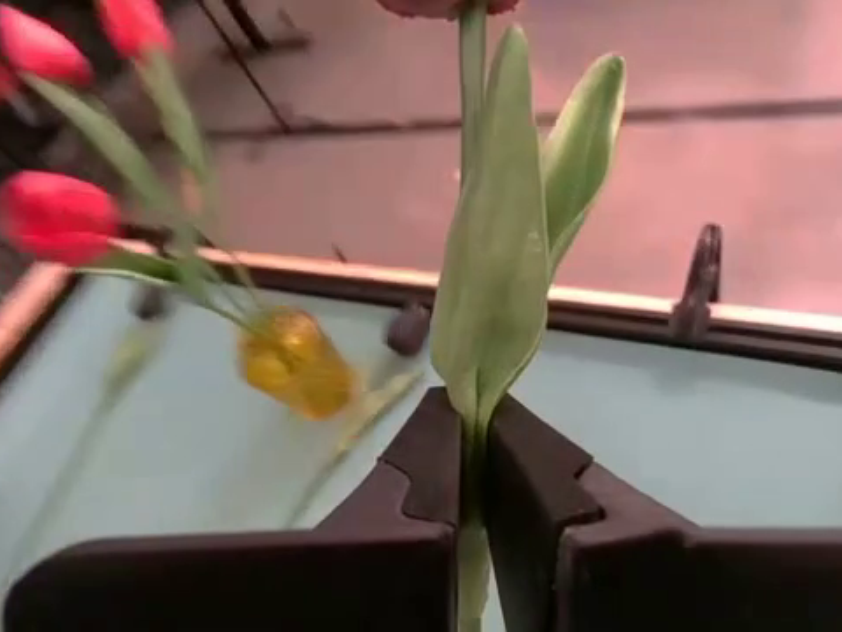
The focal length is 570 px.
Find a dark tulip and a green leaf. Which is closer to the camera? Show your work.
Dark tulip: at (409, 325), depth ≈ 47.6 cm
Green leaf: at (492, 297), depth ≈ 9.8 cm
Compare the depths: 9.8 < 47.6
Closer to the camera: green leaf
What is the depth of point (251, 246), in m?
2.218
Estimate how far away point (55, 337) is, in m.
0.702
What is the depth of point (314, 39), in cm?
315.8
